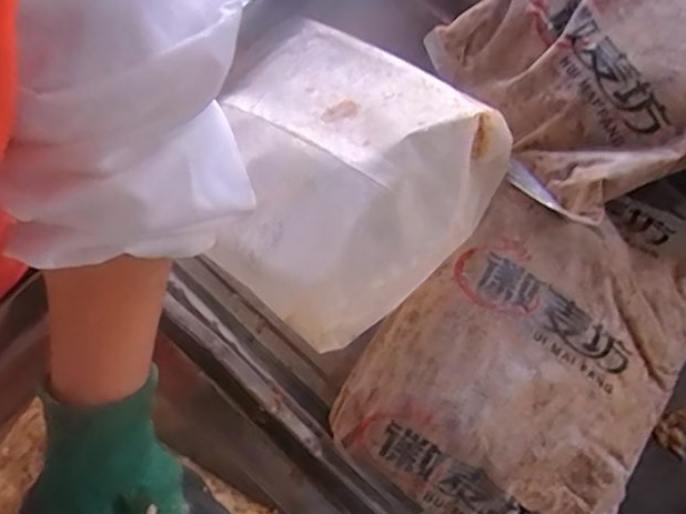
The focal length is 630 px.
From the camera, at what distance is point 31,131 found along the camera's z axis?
275mm

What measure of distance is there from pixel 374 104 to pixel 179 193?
0.180 metres

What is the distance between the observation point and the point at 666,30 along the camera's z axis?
0.446 m

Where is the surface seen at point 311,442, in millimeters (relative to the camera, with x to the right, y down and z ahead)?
(-22, 130, 436)

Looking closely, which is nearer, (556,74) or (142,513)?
(142,513)

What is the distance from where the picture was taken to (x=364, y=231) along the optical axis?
0.387m

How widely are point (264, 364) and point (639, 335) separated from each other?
10.78 inches

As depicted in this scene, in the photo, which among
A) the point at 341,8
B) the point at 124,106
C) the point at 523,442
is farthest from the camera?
the point at 341,8

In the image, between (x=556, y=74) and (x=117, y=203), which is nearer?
(x=117, y=203)

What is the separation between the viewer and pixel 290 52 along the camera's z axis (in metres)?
0.547

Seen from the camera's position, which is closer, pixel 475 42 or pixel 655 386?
pixel 655 386

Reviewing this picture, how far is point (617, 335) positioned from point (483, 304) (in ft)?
0.336

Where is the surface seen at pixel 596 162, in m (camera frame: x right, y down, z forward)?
(0.170, -0.063, 0.421)

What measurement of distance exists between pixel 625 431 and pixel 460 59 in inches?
11.76

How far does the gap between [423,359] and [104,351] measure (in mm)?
197

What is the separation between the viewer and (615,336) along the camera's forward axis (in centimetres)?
43.7

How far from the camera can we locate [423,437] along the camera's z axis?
0.400 metres

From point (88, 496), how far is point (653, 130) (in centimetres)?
42.5

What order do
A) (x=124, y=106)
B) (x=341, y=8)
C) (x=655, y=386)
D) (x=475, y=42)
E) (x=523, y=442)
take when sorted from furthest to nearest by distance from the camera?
(x=341, y=8), (x=475, y=42), (x=655, y=386), (x=523, y=442), (x=124, y=106)

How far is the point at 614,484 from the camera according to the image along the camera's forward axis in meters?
0.412

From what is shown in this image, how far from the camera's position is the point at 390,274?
0.401m

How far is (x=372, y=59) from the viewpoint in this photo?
0.488 m

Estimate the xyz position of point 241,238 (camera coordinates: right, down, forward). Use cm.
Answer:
(-6.8, -1.3, 42.6)
